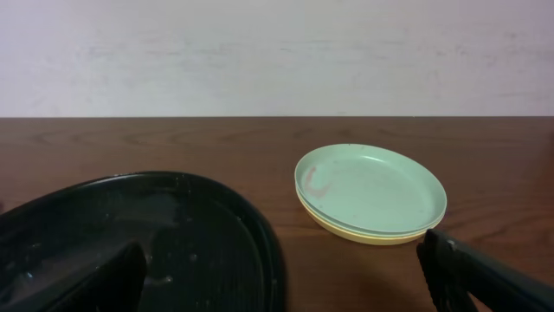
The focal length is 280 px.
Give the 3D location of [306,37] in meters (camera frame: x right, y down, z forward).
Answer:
(0.061, -0.222, 0.531)

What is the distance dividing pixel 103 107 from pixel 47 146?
14.5 cm

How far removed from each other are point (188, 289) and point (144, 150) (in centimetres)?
31.5

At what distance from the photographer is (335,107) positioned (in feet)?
1.96

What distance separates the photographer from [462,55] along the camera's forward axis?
0.53 m

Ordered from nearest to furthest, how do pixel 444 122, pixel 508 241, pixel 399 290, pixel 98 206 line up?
pixel 399 290 < pixel 508 241 < pixel 98 206 < pixel 444 122

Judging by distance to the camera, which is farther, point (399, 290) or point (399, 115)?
point (399, 115)

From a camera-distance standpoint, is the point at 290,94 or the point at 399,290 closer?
the point at 399,290

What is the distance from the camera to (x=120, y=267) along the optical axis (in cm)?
8.2

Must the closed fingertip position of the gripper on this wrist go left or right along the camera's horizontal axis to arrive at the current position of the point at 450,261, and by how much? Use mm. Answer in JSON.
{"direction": "right", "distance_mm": 50}

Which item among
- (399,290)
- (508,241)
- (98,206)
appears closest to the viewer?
(399,290)

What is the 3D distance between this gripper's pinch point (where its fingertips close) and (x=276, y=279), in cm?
17.9

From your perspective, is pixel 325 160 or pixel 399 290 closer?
pixel 399 290

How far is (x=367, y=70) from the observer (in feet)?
1.83

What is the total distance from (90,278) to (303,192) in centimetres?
29.6

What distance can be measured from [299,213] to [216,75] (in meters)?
0.36

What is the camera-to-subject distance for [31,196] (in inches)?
15.55

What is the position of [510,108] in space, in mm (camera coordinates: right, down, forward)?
(492, -96, 580)

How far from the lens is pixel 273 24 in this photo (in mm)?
523

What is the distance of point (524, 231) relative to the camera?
12.41 inches

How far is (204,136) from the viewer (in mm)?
541

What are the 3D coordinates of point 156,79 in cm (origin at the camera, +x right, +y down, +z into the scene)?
(-24.7, -15.8, 58.5)

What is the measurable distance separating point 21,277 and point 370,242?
0.35 m

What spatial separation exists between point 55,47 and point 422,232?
721 mm

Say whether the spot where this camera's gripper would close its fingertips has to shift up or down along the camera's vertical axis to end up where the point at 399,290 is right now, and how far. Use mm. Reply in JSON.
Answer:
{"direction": "down", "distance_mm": 91}

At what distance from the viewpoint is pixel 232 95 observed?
1.951ft

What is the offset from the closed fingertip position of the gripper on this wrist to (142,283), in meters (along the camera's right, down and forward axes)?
(-0.045, 0.009, 0.001)
